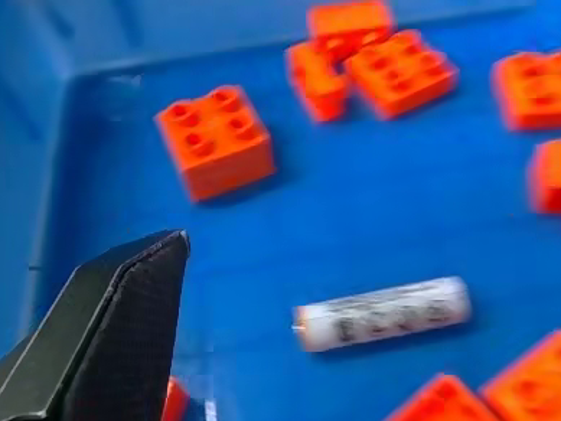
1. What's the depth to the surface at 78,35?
~24 cm
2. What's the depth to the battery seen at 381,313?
~16 cm
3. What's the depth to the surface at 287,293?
~18 cm
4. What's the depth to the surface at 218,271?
~19 cm
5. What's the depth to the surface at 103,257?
~8 cm
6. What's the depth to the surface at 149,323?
~8 cm
